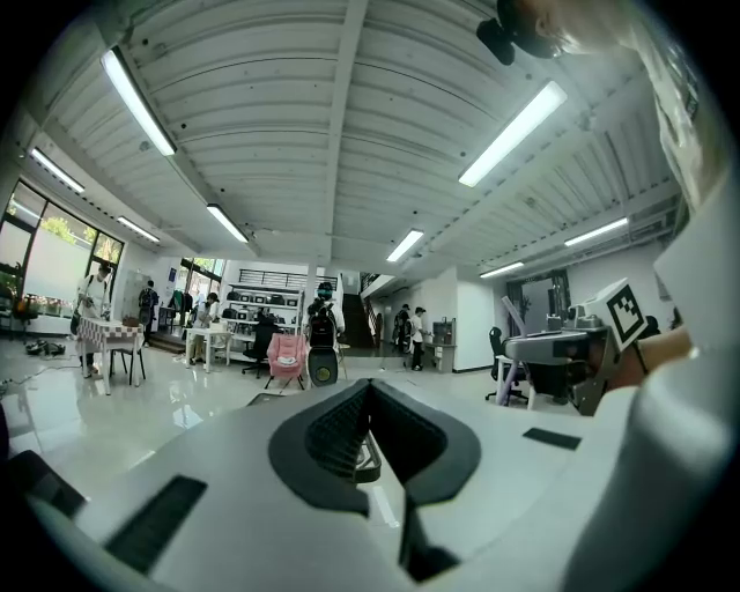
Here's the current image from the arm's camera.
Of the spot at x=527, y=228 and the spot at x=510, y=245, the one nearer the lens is the spot at x=527, y=228.
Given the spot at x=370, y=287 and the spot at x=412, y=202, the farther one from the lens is the spot at x=370, y=287.
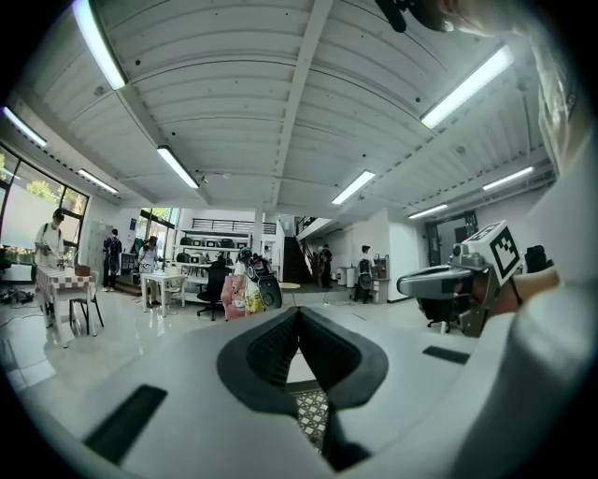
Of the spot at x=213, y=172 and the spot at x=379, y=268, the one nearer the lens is the spot at x=213, y=172.
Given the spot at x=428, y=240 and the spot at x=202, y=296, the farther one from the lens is the spot at x=428, y=240.
